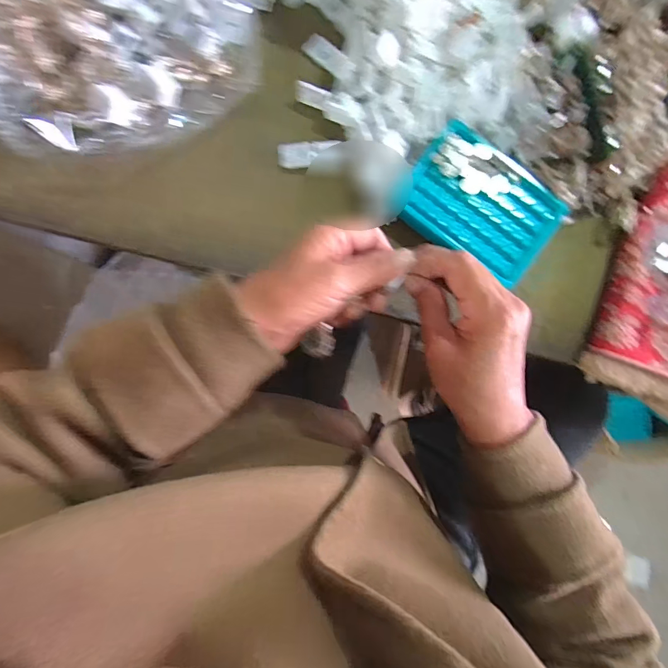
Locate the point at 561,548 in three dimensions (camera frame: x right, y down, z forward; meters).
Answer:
(0.143, 0.135, 0.250)

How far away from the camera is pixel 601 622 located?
255 millimetres

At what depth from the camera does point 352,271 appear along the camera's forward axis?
256mm

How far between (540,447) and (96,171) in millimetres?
420

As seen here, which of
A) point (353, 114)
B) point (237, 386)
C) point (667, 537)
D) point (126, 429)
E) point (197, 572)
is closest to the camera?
point (197, 572)

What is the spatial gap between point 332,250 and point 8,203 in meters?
0.29

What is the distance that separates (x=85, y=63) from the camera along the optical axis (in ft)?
0.97

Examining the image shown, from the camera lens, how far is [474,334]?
24.7 cm

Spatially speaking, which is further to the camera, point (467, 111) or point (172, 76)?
point (467, 111)

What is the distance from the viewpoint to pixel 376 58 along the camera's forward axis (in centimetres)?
34.0

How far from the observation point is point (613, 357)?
0.35m

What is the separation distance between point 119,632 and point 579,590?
273 millimetres

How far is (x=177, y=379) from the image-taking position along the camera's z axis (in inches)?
9.37

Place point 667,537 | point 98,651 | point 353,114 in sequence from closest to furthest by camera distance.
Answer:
1. point 98,651
2. point 353,114
3. point 667,537

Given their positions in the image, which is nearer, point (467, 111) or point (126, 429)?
point (126, 429)

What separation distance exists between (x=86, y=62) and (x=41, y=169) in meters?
0.10

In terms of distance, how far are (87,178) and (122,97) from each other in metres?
0.09

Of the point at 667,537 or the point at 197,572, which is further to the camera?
the point at 667,537

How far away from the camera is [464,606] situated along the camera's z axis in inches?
8.65

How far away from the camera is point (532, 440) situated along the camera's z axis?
26.7 cm

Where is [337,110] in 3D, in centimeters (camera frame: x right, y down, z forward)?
(0.3, -19.5, 34.8)

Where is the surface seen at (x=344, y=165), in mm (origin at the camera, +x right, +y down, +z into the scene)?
(9, -145, 343)

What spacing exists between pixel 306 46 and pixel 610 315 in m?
0.37
